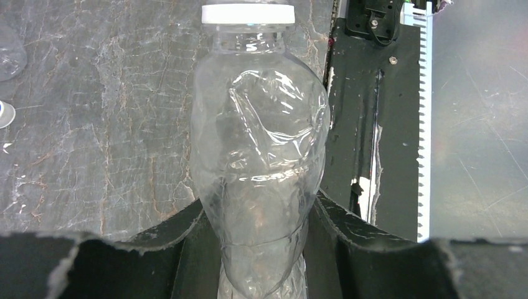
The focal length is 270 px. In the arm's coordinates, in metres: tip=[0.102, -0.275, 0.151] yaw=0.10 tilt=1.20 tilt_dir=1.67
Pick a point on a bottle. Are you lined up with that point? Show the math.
Bottle: at (261, 115)
Spot straight below the gripper: (264, 183)
Offset right in the picture ~ -0.001 m
Offset up in the picture ~ 0.005 m
Picture right, in the arm's axes = (cos(yaw), sin(yaw)) = (cos(0.10), sin(0.10)) = (0.995, 0.100)
Picture up, in the arm's axes = (-sin(yaw), cos(yaw)) = (-0.100, 0.995)
Move = offset right * picture right + offset up * picture up = -0.001 * (0.995, 0.100) + 0.005 * (-0.100, 0.995) = (-0.001, 0.005) m
New position = tip + move = (0.102, -0.275) + (-0.001, 0.005) = (0.101, -0.270) m
Distance to move = sqrt((-0.001)**2 + 0.005**2) = 0.005 m
Lined up (within 0.02 m)? 0.005 < 0.02, so yes
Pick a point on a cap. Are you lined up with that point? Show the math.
Cap: at (239, 14)
Spot straight below the gripper: (264, 183)
Offset right in the picture ~ -0.008 m
Offset up in the picture ~ 0.032 m
Picture right, in the arm's axes = (cos(yaw), sin(yaw)) = (cos(0.10), sin(0.10)) = (0.995, 0.100)
Picture up, in the arm's axes = (-sin(yaw), cos(yaw)) = (-0.100, 0.995)
Move = offset right * picture right + offset up * picture up = -0.008 * (0.995, 0.100) + 0.032 * (-0.100, 0.995) = (-0.011, 0.031) m
New position = tip + move = (0.102, -0.275) + (-0.011, 0.031) = (0.091, -0.244) m
Distance to move = sqrt((-0.011)**2 + 0.031**2) = 0.033 m
Lined up (within 0.02 m)? 0.033 >= 0.02, so no
